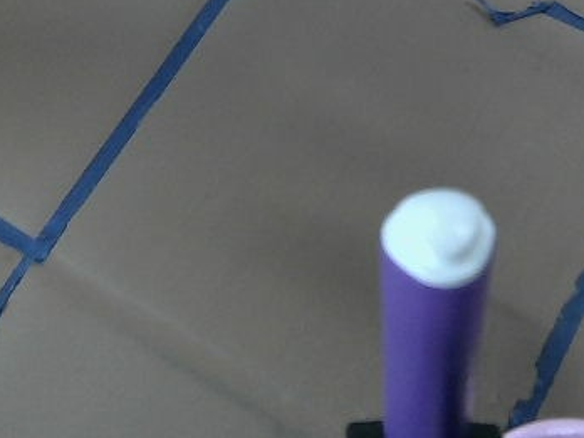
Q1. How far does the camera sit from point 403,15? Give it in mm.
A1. 410

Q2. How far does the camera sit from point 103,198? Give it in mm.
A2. 401

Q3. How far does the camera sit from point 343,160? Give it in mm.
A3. 390

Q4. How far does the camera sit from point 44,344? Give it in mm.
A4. 383

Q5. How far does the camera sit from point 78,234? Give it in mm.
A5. 397

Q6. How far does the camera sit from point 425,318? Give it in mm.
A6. 110

